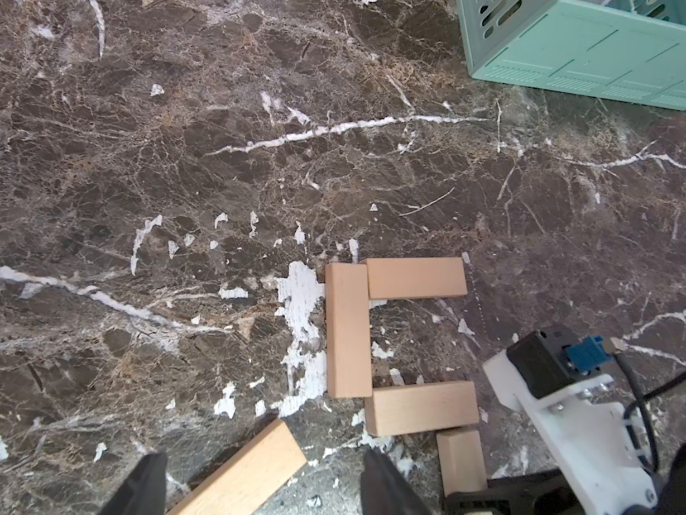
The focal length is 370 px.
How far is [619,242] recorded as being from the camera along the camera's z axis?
449mm

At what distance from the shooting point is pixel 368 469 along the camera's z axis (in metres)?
0.096

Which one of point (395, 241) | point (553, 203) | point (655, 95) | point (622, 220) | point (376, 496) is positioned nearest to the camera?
point (376, 496)

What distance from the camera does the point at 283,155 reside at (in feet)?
0.951

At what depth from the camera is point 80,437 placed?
0.194 meters

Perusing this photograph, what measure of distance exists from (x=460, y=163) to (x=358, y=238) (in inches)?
5.13

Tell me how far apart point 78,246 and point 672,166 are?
62.0 centimetres

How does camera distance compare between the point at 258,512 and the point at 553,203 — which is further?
the point at 553,203

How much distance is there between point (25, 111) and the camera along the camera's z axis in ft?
0.683

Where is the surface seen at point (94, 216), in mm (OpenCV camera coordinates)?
(-162, -25, 218)

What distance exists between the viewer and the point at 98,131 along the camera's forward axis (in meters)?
0.228

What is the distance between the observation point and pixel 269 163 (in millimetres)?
283

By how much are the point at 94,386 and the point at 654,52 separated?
1.758 feet

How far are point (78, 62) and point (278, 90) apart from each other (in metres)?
0.146

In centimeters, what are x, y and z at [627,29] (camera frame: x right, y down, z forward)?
(23.0, -17.8, 37.3)

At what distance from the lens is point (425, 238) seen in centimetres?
33.7

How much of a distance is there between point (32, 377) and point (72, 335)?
3.0 cm

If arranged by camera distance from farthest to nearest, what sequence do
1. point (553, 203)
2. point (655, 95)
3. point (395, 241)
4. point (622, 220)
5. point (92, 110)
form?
point (655, 95), point (622, 220), point (553, 203), point (395, 241), point (92, 110)

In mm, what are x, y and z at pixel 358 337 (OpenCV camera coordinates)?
(8, 53, 275)

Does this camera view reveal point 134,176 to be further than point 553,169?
No

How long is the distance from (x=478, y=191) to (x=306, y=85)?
0.180 meters

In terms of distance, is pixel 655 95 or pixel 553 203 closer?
pixel 553 203

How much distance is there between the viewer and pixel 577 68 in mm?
417
